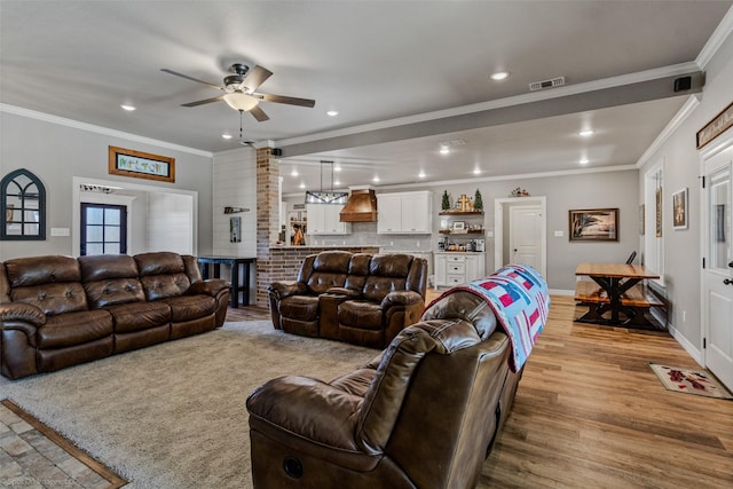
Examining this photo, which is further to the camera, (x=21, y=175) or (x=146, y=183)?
(x=146, y=183)

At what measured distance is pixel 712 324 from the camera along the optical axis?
316cm

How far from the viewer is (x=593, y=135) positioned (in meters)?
4.84

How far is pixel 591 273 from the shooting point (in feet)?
16.3

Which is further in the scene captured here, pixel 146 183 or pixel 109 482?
pixel 146 183

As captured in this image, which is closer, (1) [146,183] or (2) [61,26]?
(2) [61,26]

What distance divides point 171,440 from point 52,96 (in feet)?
14.2

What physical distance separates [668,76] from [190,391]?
4.97m

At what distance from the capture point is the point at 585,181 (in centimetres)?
735

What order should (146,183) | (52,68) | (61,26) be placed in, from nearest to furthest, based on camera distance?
(61,26) < (52,68) < (146,183)

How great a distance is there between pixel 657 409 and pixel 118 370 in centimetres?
421

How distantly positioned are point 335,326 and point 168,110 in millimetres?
3428

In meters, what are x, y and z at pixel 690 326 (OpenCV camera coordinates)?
(3.33, 0.85, 3.79)

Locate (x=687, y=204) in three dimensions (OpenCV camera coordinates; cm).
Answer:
(331, -41, 379)

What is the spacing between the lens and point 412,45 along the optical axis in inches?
120

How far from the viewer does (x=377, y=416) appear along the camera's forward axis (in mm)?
1167

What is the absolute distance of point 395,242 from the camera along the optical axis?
30.9 feet

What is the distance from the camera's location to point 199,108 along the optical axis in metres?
4.56

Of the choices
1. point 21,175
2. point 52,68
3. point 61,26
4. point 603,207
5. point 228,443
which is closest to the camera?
point 228,443

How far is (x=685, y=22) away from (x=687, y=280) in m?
2.53

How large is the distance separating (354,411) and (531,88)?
387 centimetres

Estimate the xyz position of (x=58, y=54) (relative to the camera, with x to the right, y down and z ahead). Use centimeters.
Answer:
(-272, -168, 326)

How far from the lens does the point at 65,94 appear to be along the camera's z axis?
416 centimetres
